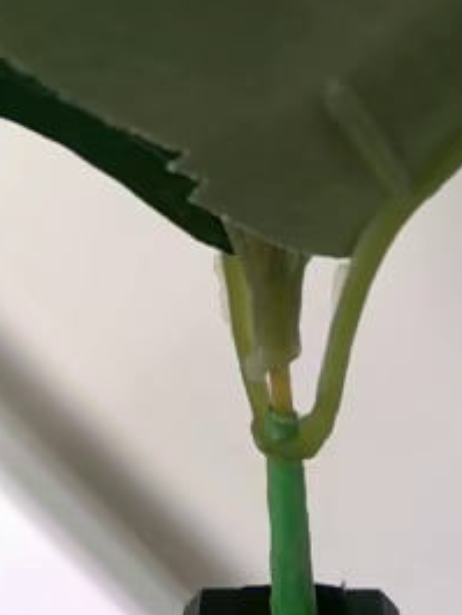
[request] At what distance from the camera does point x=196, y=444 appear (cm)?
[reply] 34.3
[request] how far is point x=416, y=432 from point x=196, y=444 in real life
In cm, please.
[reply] 8.0
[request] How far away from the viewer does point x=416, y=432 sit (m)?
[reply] 0.319
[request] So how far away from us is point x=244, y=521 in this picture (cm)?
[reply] 34.6
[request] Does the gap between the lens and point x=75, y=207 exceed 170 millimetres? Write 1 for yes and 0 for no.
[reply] 1
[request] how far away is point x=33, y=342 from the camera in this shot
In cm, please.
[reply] 35.0
